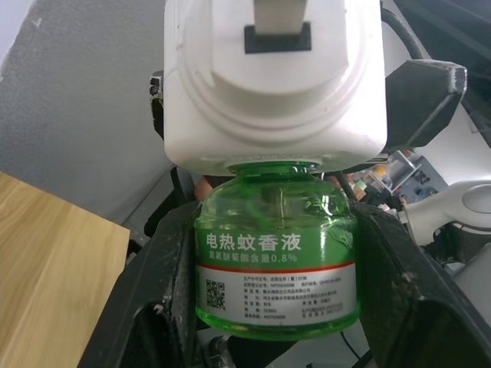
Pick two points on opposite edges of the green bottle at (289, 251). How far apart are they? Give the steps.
True size ~ 3.9 cm
Opposite edges: (195, 253), (354, 250)
Size in the image = sqrt((354 - 195)**2 + (253 - 250)**2) = 159 px
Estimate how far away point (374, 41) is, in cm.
7.1
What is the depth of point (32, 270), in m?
0.365
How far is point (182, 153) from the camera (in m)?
0.073
